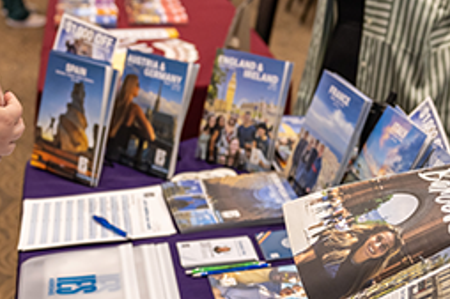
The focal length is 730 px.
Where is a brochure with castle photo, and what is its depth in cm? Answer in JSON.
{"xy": [227, 200], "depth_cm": 134.1}
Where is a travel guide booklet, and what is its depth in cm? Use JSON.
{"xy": [392, 259], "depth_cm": 81.2}
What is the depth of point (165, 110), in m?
1.401
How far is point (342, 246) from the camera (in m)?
0.847
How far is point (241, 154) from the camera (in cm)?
146.5
